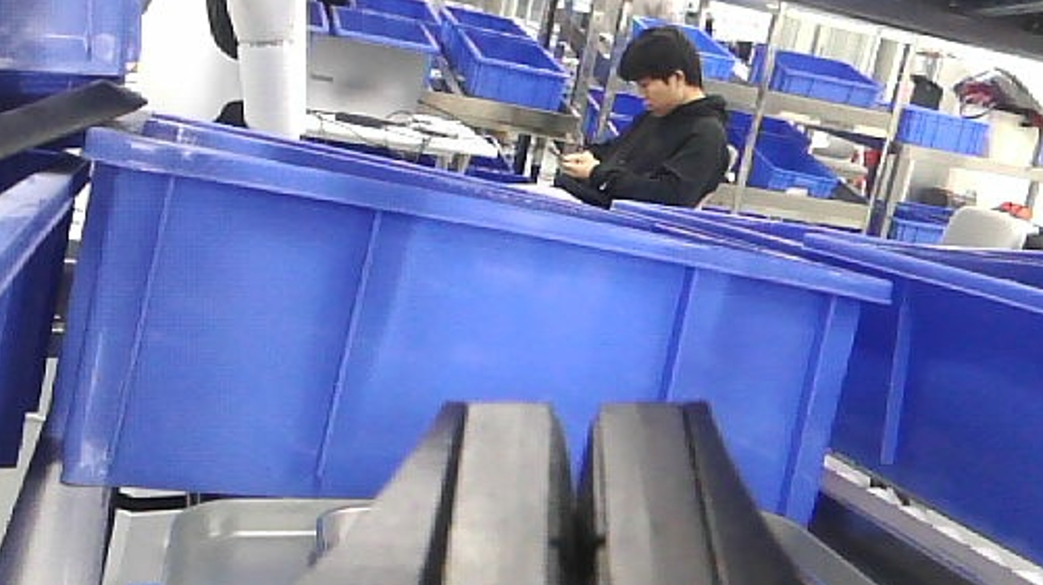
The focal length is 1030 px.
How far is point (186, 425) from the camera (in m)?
0.52
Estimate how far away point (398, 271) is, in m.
0.55
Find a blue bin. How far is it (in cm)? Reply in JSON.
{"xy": [404, 296], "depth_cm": 55.6}
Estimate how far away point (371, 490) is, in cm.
55.7
